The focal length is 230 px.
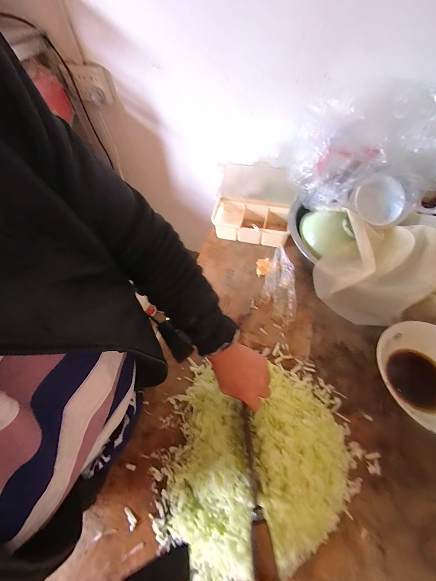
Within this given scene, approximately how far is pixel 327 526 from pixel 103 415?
0.351m

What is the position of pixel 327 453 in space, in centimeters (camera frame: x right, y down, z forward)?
(18.1, 26.9, 37.4)

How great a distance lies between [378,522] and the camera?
35.3 centimetres

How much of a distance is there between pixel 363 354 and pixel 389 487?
219 mm

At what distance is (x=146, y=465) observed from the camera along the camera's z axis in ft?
1.285

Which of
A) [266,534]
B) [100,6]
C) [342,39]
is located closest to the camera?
[266,534]

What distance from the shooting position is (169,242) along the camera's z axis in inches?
12.02

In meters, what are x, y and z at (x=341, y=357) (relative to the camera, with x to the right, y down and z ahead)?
(0.261, 0.142, 0.480)

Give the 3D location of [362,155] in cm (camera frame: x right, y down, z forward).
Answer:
(32.2, -30.1, 50.5)

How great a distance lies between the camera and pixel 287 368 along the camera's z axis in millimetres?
467

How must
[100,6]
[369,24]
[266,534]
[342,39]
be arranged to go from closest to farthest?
[266,534], [369,24], [342,39], [100,6]

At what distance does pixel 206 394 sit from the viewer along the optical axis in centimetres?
41.5

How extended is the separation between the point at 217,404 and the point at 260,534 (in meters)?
0.166

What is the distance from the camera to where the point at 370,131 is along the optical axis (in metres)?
0.487

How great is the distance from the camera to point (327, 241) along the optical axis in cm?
50.8

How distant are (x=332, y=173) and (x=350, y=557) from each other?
2.207 ft

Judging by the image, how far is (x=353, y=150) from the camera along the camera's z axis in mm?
494

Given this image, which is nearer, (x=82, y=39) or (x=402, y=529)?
(x=402, y=529)

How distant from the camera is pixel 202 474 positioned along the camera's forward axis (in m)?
0.364

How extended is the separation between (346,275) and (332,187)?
0.205m

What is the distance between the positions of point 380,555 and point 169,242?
0.549 metres

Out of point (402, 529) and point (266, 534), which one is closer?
point (266, 534)

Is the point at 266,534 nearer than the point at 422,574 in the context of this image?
Yes
